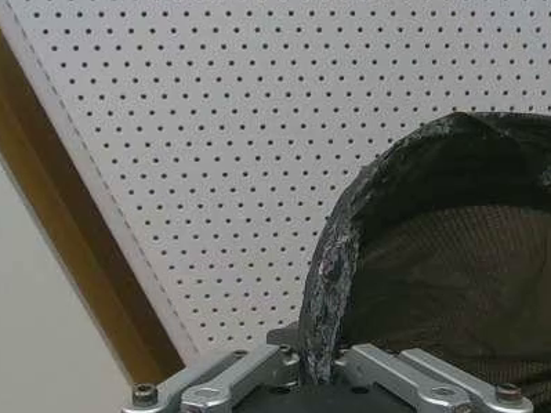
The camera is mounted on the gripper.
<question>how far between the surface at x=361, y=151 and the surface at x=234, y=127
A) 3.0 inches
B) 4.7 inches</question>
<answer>B)</answer>
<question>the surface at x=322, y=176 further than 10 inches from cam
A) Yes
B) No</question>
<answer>A)</answer>
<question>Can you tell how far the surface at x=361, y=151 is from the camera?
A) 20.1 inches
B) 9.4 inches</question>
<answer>A)</answer>
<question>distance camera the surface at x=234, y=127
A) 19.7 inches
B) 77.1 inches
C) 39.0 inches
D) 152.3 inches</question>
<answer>A)</answer>
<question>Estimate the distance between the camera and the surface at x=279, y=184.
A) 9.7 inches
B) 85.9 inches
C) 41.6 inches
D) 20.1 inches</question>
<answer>D)</answer>
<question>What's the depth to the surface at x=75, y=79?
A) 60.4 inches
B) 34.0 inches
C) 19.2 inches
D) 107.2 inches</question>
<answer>C)</answer>
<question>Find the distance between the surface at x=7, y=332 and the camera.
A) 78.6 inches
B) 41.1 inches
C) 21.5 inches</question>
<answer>C)</answer>
